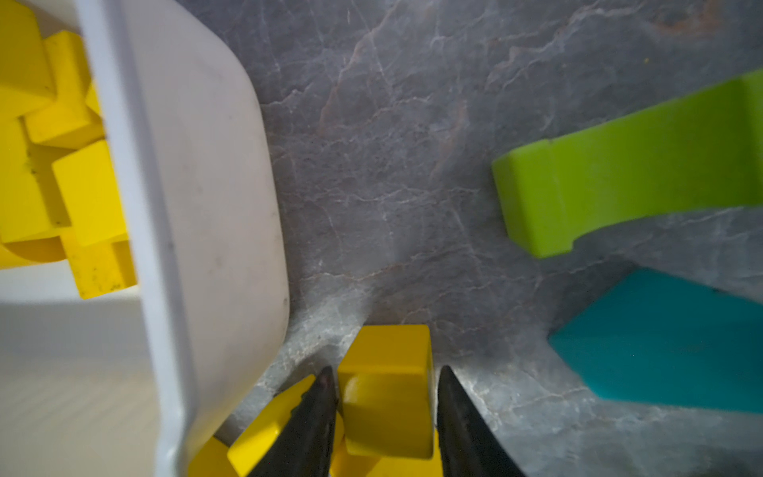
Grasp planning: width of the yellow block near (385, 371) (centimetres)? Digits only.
3.0
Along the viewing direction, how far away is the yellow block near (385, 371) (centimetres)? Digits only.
8.3
